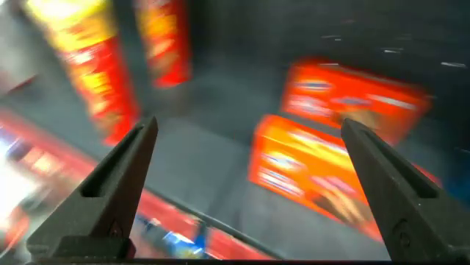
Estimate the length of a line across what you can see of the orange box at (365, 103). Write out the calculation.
True size ≈ 24.2 cm
Edge pixels: (288, 80), (417, 119)
Apparent size = √((417 − 288)² + (119 − 80)²) = 135 px
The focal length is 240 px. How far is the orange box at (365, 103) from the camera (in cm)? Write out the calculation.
Depth = focal length × true size / apparent size = 240 × 24.2 / 135 = 43.0 cm
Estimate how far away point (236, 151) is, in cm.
38.2
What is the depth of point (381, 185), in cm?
9.0
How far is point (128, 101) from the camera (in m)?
0.352
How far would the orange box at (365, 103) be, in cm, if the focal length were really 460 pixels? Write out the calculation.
Depth = focal length × true size / apparent size = 460 × 24.2 / 135 = 82.5 cm
